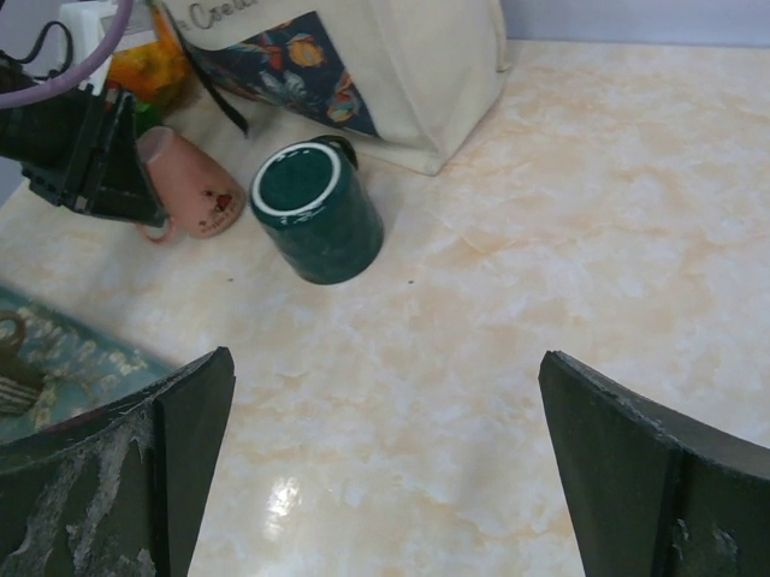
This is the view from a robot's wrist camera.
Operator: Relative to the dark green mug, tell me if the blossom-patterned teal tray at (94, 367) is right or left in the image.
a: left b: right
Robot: a
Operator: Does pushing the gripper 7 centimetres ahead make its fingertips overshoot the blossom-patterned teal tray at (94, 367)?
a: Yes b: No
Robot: b
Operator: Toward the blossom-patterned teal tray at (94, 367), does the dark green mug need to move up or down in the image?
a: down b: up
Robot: a
